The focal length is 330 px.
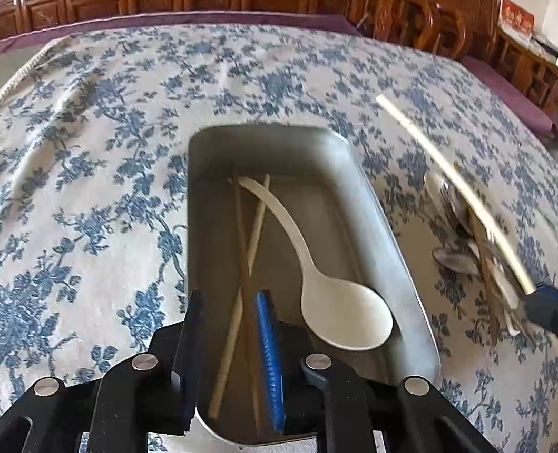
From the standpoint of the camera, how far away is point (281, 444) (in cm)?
15.2

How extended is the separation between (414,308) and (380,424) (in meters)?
0.107

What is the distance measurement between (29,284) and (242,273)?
156 millimetres

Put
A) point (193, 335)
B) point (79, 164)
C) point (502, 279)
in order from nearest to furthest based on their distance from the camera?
point (193, 335), point (502, 279), point (79, 164)

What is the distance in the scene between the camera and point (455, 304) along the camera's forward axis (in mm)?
229

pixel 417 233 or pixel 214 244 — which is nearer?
pixel 214 244

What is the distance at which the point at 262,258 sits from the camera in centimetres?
22.6

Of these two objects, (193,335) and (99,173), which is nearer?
(193,335)

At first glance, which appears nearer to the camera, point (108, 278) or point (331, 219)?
point (108, 278)

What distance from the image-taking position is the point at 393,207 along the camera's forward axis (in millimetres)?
286

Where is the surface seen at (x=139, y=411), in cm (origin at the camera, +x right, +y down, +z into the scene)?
(-3.0, 4.3, 6.0)

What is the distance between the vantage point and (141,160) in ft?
0.894

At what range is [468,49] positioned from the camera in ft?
2.361

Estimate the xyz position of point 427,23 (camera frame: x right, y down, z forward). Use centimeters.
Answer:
(42.3, -53.6, 68.4)

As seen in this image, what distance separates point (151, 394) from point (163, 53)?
0.504 metres

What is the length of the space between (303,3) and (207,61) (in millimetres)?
919

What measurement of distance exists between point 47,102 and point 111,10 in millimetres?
967

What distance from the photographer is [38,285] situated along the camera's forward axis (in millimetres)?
180

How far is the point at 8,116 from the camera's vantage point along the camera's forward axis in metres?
0.294

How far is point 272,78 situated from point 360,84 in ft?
0.448

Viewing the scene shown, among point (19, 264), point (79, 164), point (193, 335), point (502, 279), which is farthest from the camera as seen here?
point (79, 164)

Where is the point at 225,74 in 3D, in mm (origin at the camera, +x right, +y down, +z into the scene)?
(-67, -207, 401)

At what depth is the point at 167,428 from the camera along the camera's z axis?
2.52 inches
